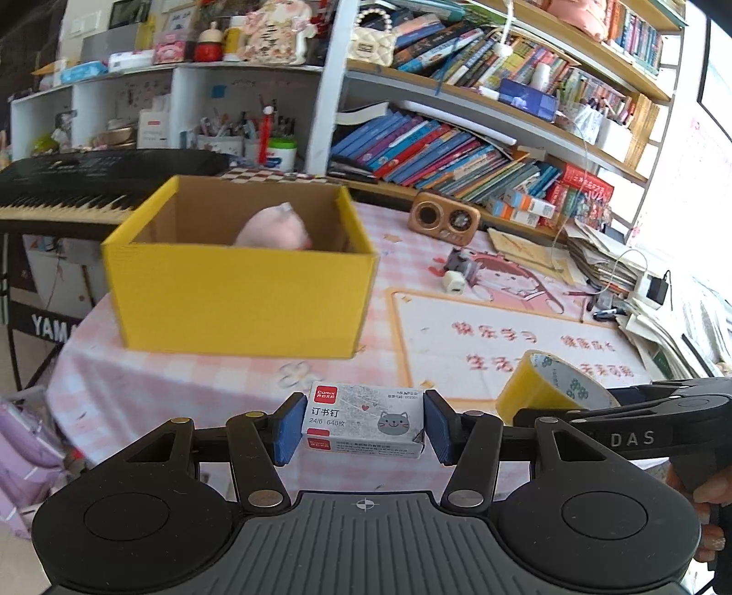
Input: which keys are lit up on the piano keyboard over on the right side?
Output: The keyboard's on the left, no lit keys visible.
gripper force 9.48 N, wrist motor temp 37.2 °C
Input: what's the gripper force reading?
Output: 9.48 N
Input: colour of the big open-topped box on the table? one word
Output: Yellow
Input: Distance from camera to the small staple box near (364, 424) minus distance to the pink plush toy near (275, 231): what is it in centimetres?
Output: -21.8
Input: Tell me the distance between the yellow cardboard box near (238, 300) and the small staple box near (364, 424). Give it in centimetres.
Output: 19.4
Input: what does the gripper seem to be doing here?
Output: It's holding a small box over the table, probably to put it down or drop it in the open bin.
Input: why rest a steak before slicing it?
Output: Resting lets the juices settle so less runs out when you cut it.
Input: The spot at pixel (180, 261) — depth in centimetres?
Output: 24.4
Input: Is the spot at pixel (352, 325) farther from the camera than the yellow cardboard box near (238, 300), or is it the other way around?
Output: spot at pixel (352, 325)
